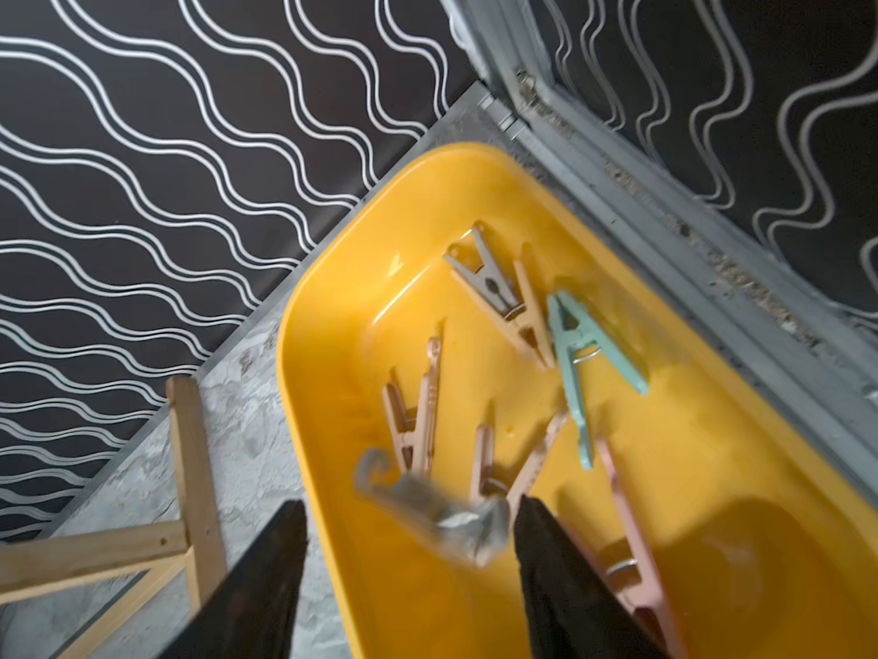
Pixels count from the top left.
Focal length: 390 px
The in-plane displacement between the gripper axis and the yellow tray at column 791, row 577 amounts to 131 millimeters to the right and 54 millimeters down.
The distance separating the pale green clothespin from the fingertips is 121 millimeters.
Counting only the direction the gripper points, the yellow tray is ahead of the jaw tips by 22 millimeters.
